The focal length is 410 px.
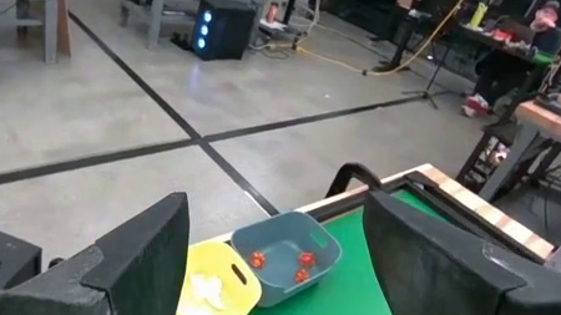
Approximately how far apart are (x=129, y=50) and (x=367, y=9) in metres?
3.408

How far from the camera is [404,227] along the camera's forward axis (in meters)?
0.088

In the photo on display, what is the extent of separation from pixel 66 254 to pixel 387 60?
4258 mm

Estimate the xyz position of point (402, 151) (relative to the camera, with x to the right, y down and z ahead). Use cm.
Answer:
(83.8, -4.6, 291.4)

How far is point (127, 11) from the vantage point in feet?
10.909

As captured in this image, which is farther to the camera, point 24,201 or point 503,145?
point 503,145

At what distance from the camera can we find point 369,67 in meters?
4.343

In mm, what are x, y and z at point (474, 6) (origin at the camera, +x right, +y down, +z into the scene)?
(1726, -1354, 3732)

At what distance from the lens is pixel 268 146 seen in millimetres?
2413

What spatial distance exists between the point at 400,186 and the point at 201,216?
1056 millimetres

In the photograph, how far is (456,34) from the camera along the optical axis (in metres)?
4.096

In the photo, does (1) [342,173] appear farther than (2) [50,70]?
No

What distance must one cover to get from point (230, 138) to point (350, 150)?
0.831m

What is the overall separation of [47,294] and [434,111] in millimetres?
4027

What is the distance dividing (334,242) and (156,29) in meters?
2.739

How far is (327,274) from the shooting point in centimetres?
62.9

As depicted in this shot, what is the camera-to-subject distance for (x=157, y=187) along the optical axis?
5.981 ft

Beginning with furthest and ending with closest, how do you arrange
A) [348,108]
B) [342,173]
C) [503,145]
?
[348,108] → [503,145] → [342,173]

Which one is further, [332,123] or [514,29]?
[514,29]

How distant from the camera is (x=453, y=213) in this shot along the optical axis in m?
0.882

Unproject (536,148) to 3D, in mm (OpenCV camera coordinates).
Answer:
(1355, -49, 2281)

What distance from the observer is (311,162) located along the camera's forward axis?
7.902 feet

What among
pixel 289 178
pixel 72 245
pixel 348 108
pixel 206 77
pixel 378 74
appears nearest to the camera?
pixel 72 245
